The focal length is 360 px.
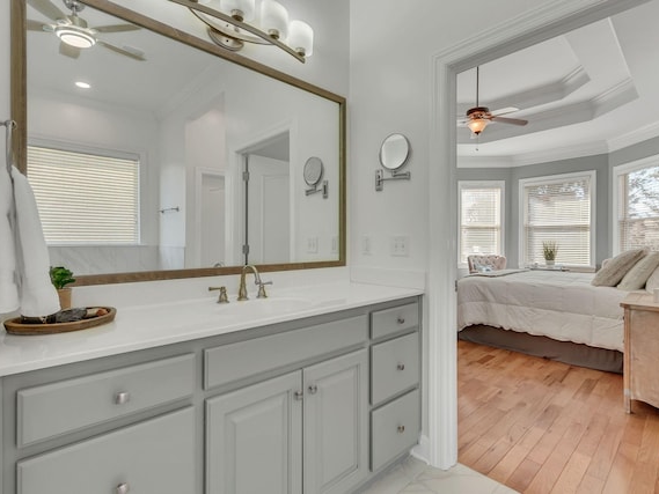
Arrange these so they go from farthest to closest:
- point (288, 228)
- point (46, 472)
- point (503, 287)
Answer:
point (503, 287) > point (288, 228) > point (46, 472)

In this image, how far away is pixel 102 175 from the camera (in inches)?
57.6

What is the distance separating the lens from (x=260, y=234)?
77.0 inches

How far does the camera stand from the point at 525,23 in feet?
5.11

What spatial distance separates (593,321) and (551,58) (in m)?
2.51

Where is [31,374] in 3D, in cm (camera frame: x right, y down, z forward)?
(-69, 30, 86)

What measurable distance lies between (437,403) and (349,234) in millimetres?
1086

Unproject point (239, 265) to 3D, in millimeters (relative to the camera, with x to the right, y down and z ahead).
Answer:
(-454, 94, 1851)

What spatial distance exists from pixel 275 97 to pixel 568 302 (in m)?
3.04

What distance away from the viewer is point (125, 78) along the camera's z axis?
4.94 ft

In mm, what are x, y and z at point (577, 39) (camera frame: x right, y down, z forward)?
(2036, -1701, 2932)

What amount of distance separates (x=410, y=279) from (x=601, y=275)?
248 cm

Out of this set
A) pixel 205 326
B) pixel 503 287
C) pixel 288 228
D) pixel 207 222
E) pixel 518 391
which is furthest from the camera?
pixel 503 287

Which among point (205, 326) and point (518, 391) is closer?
point (205, 326)

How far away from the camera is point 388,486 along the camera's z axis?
1727mm

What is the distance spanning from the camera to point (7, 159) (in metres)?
0.96

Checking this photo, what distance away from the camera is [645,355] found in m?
2.31

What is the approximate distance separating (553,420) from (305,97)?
8.32ft

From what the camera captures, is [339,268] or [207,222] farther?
[339,268]

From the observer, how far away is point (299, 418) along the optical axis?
1.37 metres

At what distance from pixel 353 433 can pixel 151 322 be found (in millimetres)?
948

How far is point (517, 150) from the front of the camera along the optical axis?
20.2 feet

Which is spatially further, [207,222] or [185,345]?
[207,222]
